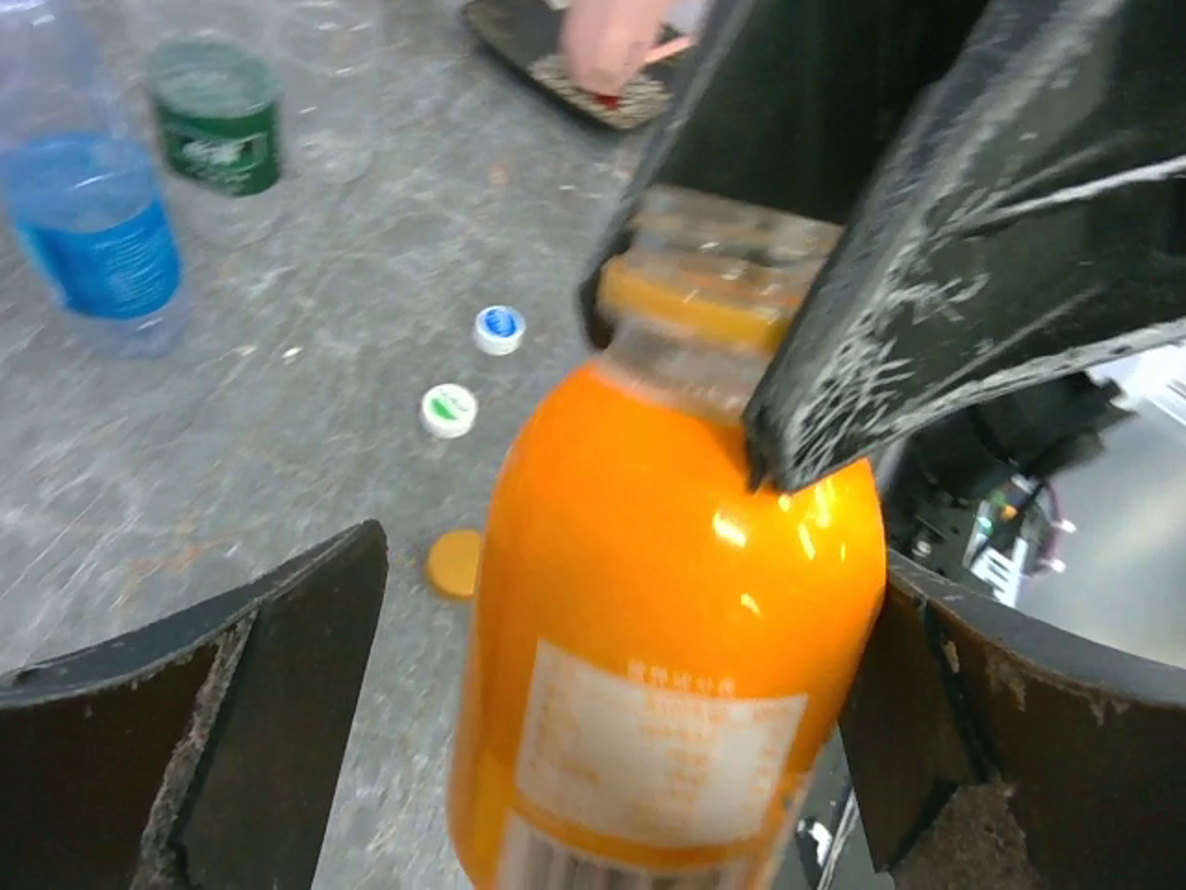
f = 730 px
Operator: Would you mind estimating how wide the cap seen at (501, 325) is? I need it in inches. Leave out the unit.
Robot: 1.2
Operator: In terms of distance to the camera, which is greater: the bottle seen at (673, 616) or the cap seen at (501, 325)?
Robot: cap
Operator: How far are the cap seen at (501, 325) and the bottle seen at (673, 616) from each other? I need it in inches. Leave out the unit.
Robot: 16.3
